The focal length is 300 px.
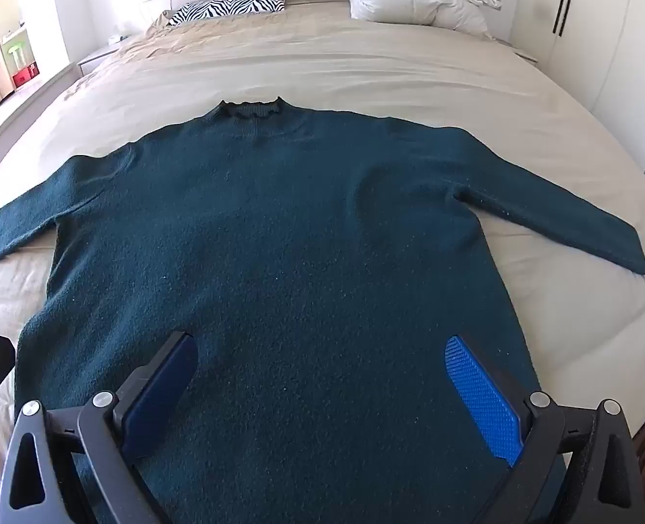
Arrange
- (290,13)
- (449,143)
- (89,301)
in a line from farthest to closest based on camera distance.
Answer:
(290,13), (449,143), (89,301)

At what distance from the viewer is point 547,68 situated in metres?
1.34

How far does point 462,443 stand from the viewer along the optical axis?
19.6 cm

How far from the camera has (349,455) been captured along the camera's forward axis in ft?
0.64

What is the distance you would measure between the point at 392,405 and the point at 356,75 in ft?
2.05

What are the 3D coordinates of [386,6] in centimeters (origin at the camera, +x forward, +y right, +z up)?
(93.0, 27.7, 108.7)

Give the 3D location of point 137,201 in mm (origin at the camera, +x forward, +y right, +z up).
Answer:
(322, -231, 73)

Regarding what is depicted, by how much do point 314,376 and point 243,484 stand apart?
10.7cm

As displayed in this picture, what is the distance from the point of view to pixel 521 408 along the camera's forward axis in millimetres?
63

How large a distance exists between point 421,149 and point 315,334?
0.985 ft

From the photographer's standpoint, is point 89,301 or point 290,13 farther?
point 290,13

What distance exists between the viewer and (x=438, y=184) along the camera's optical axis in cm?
34.3

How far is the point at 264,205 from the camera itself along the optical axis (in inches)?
12.63

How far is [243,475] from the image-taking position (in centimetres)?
18.2

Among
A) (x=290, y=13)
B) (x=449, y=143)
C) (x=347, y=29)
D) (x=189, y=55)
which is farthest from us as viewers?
(x=290, y=13)

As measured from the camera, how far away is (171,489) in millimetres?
163

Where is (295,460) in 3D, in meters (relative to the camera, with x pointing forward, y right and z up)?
(0.192, -0.020, -0.150)

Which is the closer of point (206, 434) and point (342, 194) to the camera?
point (206, 434)

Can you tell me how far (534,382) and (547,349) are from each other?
0.196 ft

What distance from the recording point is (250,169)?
0.36 meters

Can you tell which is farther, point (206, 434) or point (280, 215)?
point (280, 215)

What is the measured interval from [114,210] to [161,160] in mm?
101

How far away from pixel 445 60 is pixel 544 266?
0.74 m
